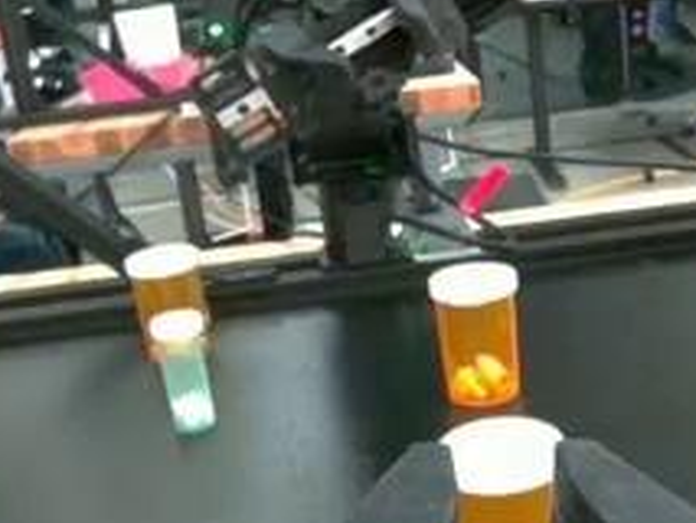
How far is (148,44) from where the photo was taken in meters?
2.32

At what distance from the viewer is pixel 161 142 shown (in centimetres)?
174.7

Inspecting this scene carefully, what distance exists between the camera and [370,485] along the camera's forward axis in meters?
0.49

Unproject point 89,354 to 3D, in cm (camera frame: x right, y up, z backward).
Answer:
(-17.1, -6.3, -72.4)

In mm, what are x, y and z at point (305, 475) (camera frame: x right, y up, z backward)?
(-20, -102, -507)

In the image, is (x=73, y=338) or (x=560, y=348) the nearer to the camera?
(x=560, y=348)

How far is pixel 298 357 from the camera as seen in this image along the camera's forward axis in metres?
0.66

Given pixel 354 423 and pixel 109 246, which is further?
pixel 109 246

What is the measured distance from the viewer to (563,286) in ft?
2.36

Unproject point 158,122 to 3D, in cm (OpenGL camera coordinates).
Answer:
(-30.0, 22.0, -174.3)

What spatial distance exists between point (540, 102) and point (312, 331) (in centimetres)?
364.6

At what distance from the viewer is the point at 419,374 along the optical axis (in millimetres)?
603

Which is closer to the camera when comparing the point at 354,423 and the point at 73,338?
the point at 354,423

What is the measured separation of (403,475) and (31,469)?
1.638 ft

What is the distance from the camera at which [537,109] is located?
165.66 inches

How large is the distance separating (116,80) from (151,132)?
11.05 inches

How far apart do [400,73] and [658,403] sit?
0.23 m

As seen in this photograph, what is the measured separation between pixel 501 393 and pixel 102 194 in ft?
4.22

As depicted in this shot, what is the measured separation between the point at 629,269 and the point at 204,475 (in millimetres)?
352

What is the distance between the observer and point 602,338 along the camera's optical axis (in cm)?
61.8

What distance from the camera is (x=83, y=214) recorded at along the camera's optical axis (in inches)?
29.61
